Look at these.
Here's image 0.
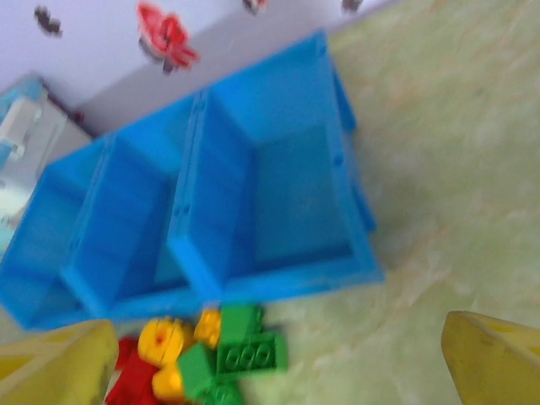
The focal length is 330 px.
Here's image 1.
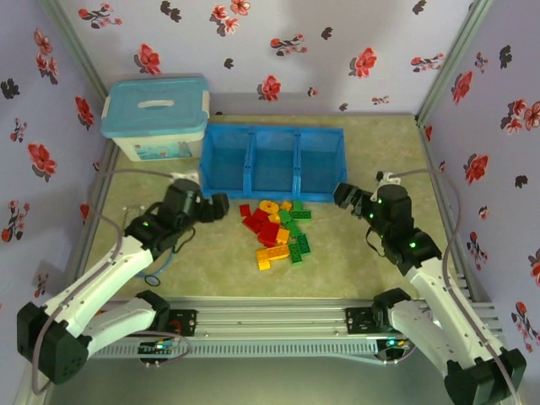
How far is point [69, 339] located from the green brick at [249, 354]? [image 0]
0.252 metres.
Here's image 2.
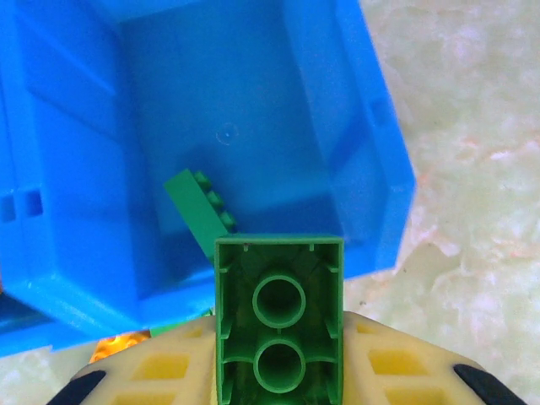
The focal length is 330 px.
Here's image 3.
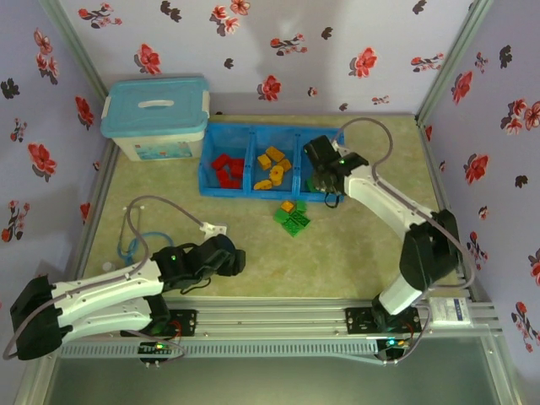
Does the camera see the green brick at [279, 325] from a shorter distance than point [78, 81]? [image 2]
Yes.
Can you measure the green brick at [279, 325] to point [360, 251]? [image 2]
0.109 metres.
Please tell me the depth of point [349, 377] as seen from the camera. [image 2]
0.065 metres.
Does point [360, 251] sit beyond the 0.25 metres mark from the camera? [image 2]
No.
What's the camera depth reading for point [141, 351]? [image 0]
0.346 metres.
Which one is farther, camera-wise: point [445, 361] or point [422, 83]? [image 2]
Point [422, 83].
